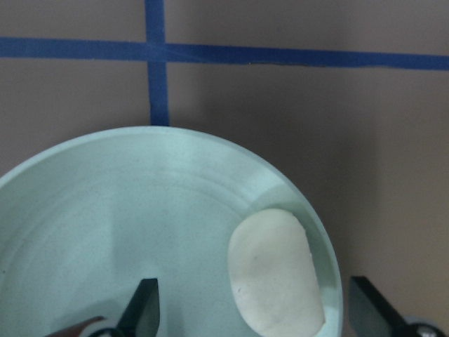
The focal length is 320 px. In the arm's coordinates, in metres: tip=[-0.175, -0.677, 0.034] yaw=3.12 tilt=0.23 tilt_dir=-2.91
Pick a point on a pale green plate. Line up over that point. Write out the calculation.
Pale green plate: at (117, 207)
Where the gripper would land: (251, 286)
Error right in the image ≈ -0.065 m
Error up in the image ≈ 0.039 m
Image right, in the arm's axes = (cos(yaw), sin(yaw)) = (cos(3.12), sin(3.12)) = (-1.000, 0.022)
Image up, in the arm's axes = (-sin(yaw), cos(yaw)) = (-0.022, -1.000)
Move = error right × image right + error up × image up = -0.065 × (-1.000, 0.022) + 0.039 × (-0.022, -1.000) = (0.064, -0.040) m
Goal = tip + move = (-0.175, -0.677) + (0.064, -0.040) = (-0.111, -0.717) m
Distance to move = √(0.064² + (-0.040)²) = 0.075 m
Lined up already (within 0.02 m)? 0.075 ≥ 0.02, so no
